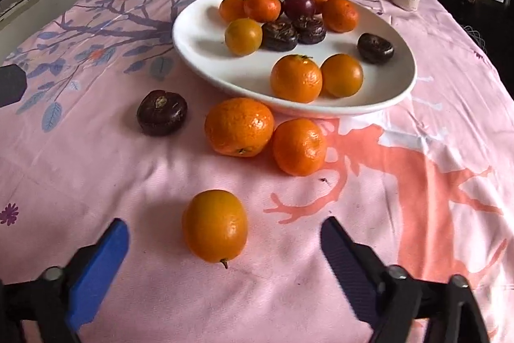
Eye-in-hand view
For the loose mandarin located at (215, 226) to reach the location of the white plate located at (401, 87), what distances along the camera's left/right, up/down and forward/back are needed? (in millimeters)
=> right by 155, up by 90 and forward by 53
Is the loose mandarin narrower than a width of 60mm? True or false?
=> True.
